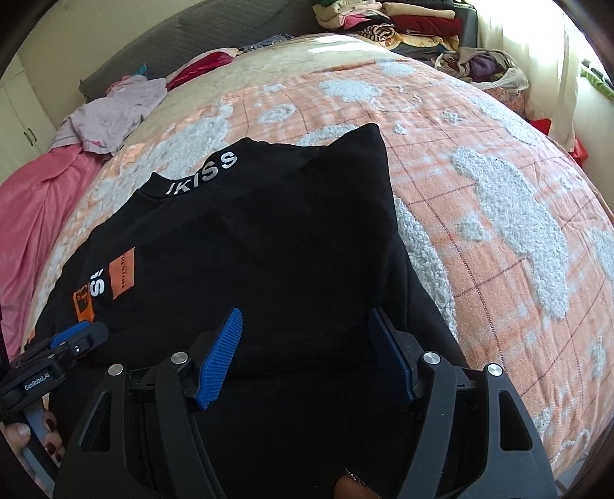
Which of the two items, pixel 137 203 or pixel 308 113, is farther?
pixel 308 113

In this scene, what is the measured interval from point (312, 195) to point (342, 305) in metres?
0.084

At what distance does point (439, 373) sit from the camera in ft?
0.204

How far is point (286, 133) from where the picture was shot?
264 mm

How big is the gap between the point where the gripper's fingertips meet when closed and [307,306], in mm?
6

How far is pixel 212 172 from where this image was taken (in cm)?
22.1

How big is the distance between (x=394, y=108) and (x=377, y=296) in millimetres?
265

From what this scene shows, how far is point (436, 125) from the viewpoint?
0.719 ft

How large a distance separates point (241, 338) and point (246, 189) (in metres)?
0.129

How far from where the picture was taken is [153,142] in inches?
16.14

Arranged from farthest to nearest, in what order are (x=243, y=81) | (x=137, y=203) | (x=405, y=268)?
(x=243, y=81), (x=137, y=203), (x=405, y=268)

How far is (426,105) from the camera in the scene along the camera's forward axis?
25.1cm

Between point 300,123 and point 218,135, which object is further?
point 218,135

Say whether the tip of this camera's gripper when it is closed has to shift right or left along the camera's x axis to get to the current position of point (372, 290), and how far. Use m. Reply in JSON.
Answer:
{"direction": "right", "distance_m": 0.034}

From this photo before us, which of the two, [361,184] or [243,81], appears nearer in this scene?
[361,184]

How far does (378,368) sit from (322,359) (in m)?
0.029

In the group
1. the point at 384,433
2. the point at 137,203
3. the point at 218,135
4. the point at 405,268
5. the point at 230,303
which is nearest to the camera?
the point at 384,433

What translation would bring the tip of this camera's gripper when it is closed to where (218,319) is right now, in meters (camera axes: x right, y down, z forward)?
(-0.056, 0.006, 0.009)

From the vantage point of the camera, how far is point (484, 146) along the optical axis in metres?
0.184

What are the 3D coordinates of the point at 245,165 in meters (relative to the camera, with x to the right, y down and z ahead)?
(-0.060, -0.086, 0.218)

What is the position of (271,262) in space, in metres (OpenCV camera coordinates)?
(-0.022, 0.007, 0.152)

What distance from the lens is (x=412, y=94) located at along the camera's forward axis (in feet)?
0.909

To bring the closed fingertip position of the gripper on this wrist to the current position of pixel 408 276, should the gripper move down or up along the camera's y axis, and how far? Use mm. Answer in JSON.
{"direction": "up", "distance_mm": 24}

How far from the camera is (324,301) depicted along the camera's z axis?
128mm

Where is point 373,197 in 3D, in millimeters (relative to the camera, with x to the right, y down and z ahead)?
(42, -34, 139)

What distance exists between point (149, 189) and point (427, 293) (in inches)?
11.90

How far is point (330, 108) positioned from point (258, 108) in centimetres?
13.8
